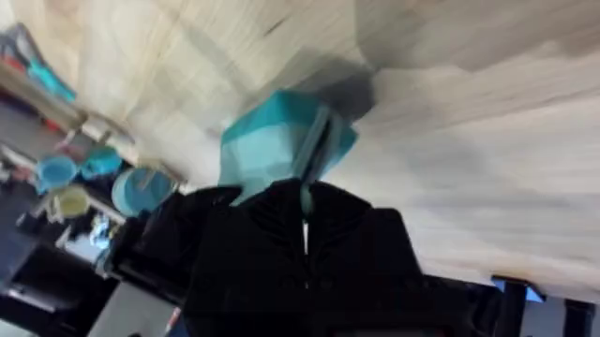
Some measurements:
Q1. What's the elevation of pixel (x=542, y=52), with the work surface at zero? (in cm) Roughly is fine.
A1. 0 centimeters

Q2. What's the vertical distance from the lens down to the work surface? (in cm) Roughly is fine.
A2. 17 centimeters

